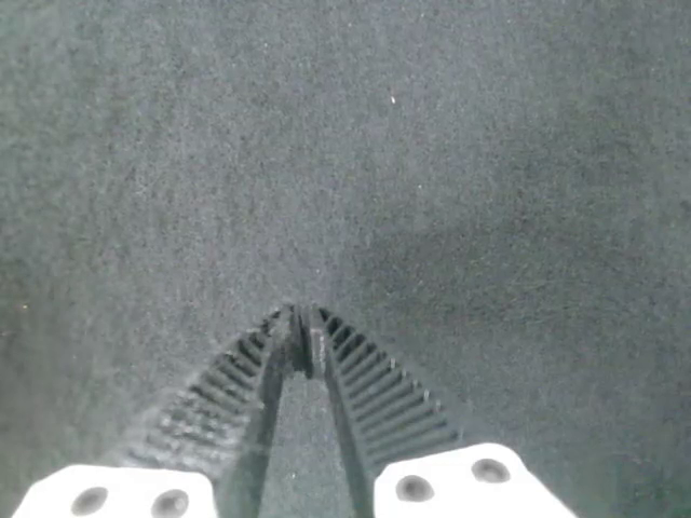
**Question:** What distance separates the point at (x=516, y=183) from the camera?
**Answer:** 15.4 cm.

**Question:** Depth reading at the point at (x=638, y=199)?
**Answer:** 15.4 cm.

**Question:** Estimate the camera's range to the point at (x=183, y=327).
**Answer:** 15.5 cm.

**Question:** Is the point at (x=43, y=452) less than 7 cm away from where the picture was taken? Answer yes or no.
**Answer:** No.

